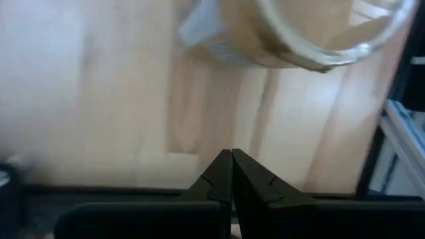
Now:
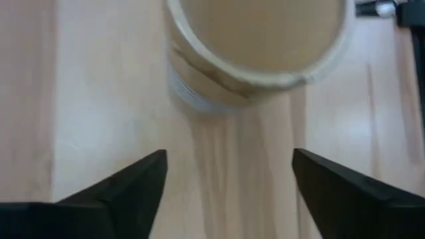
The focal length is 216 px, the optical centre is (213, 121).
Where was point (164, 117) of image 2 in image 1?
out of view
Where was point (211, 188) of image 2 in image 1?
[183, 61]
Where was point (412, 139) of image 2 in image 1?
[383, 76]
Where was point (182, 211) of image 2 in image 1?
[149, 74]
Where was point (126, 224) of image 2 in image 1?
on the gripper
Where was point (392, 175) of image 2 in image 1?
[352, 103]
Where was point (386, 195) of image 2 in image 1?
on the gripper
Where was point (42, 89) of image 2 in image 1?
out of view
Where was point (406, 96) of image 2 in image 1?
[396, 33]
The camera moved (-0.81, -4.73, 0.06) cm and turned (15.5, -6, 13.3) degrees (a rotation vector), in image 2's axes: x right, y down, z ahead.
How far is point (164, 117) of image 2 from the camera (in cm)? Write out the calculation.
Same point in image 1: out of view, so can't triangulate
Estimated depth ≈ 16.0 cm
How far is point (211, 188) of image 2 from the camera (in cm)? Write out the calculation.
Same point in image 1: (183, 61)
Lens distortion: small
Corrected for the turn = (183, 61) rotated by (-15.5, 6, -13.3) degrees = (201, 126)
Parallax in y = 126 − 188 = -62 px
Pixels from centre = 126 − 121 = 5 px
Depth = (focal length × move down − pixels from centre × move ahead) / parallax = (216 × (-4.73) − 5 × 0.06) / (-62) = (-1021.68 − 0.3) / (-62) = -1021.98 / (-62) = 16.5 cm
